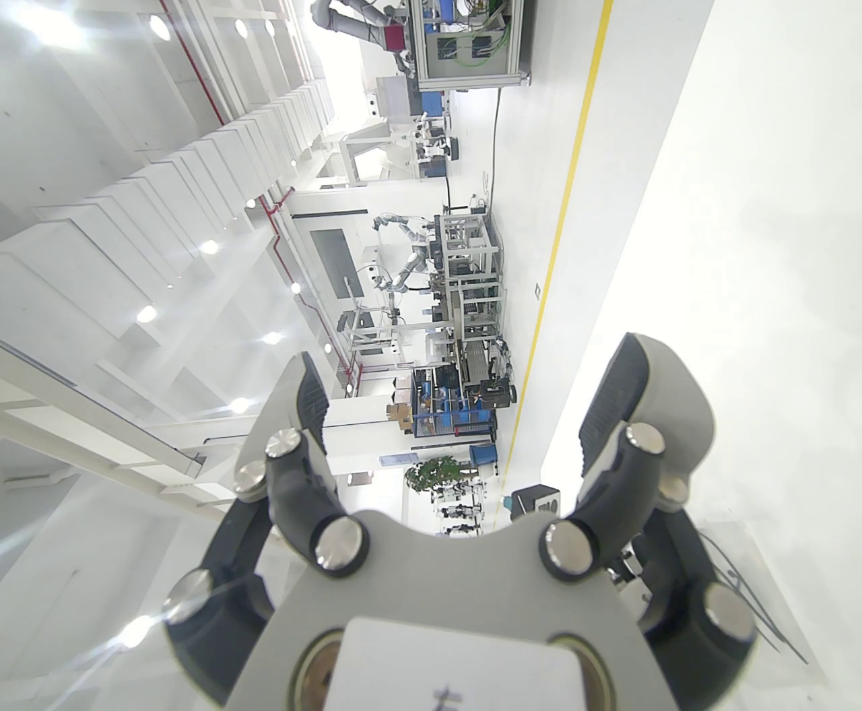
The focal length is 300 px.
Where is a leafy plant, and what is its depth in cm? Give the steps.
Position in the image: (441, 470)
Edges: (406, 483), (459, 464)
Apparent size = sqrt((459 - 406)^2 + (483 - 464)^2) = 56 px
Real size ≈ 109.1 cm
Depth = focal length * real size / apparent size = 300 * 109.1 / 56 = 584.5 cm
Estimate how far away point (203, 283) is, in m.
4.24
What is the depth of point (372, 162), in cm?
601.5
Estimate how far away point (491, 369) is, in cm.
473.7
